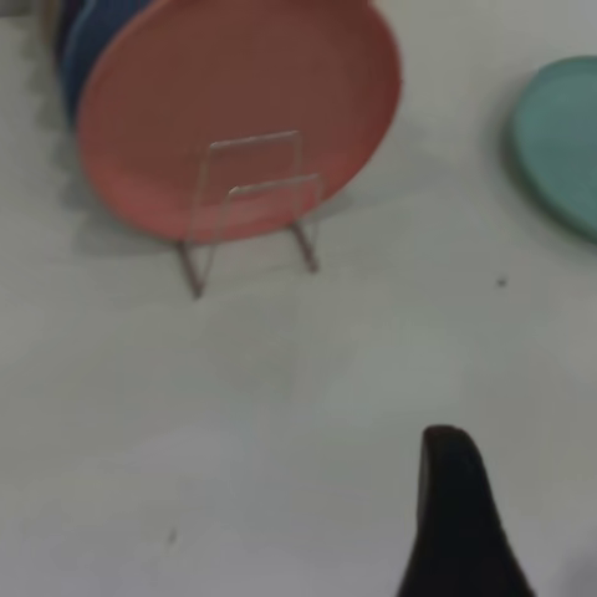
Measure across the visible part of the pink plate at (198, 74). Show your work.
Real size ≈ 19.4 cm
Opposite edges: (78, 120), (391, 120)
Size in pixels = 391 − 78 = 313 px
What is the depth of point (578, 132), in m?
0.634
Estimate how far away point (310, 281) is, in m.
0.529
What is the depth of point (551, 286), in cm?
55.8
